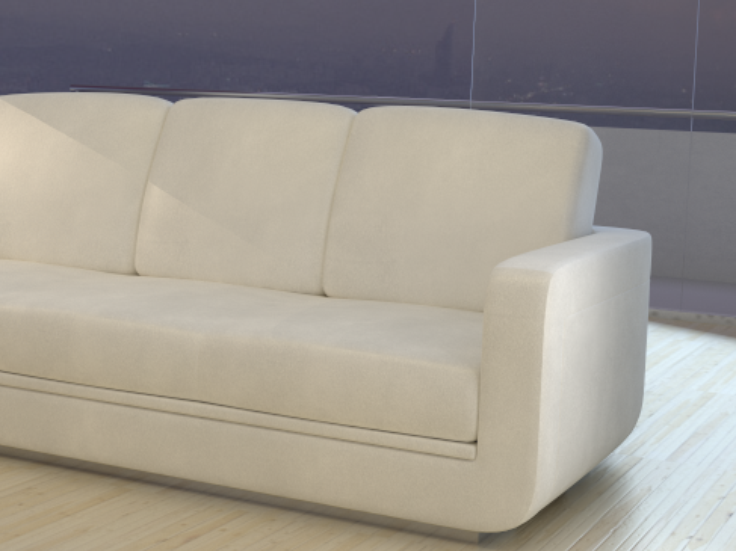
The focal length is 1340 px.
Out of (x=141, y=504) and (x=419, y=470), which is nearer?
(x=419, y=470)

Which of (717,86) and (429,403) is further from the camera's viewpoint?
(717,86)

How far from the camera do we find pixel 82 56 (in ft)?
35.1

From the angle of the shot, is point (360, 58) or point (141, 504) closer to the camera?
point (141, 504)

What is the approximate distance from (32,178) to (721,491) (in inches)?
80.3

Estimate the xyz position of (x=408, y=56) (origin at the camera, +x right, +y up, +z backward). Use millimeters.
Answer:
(347, 1864, -11319)

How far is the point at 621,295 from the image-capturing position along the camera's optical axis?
301 centimetres

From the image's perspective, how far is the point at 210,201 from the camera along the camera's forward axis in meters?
3.52

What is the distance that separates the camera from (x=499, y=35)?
5.85 metres

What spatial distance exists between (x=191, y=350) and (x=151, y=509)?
340mm

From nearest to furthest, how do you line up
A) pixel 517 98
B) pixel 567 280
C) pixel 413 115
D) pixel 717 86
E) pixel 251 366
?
pixel 567 280
pixel 251 366
pixel 413 115
pixel 717 86
pixel 517 98

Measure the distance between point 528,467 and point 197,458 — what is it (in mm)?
755

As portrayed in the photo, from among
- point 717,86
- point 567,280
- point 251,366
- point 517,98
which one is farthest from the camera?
point 517,98

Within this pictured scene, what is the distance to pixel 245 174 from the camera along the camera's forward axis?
3.50 meters

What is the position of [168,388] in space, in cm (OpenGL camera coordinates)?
(-43, -24, -294)

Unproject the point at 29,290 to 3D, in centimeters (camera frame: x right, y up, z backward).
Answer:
(-82, -4, -327)

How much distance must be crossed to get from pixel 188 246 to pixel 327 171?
43 centimetres

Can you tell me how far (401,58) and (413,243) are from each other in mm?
8246

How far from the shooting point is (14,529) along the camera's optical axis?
2.69m

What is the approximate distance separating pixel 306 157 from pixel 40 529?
1209 mm

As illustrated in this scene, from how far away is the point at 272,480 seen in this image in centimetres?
284

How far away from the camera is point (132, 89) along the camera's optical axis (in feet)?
26.6

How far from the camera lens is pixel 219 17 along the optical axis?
35.8ft
